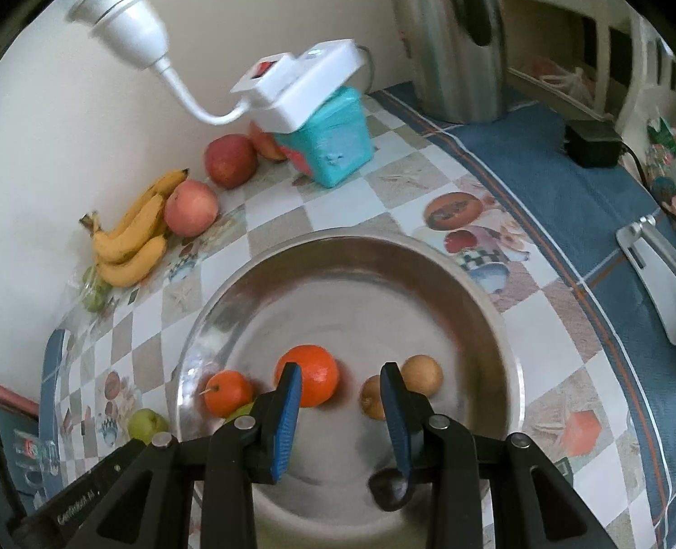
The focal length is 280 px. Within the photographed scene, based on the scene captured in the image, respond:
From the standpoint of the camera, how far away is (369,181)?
258 millimetres

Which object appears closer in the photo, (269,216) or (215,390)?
(215,390)

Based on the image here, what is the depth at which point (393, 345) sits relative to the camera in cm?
17.2

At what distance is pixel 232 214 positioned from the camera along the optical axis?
12.16 inches

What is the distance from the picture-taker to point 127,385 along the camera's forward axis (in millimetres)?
240

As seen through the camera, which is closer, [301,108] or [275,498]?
[275,498]

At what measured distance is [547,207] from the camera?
18.0 centimetres

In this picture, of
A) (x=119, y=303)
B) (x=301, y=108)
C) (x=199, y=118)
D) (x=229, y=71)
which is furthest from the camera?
(x=119, y=303)

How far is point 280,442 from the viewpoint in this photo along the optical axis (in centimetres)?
7.2

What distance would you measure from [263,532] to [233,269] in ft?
0.745

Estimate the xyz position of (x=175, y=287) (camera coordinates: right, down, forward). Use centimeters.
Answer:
(-18.6, 1.1, 28.0)

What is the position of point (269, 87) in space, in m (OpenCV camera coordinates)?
(-0.049, -0.137, 0.164)

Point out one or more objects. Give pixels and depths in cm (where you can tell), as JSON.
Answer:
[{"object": "dark fruit", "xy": [390, 488], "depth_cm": 11.1}, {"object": "black adapter", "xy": [594, 144]}, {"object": "white power strip", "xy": [304, 88], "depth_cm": 18.1}, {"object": "steel kettle", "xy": [458, 51]}, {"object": "bowl", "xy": [485, 305], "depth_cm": 13.3}]

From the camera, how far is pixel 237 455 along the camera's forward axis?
0.059 metres

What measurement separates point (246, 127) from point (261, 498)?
1.447ft

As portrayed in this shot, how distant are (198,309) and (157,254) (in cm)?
13.1

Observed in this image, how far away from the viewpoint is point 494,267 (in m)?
0.173

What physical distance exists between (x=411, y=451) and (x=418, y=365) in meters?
0.082
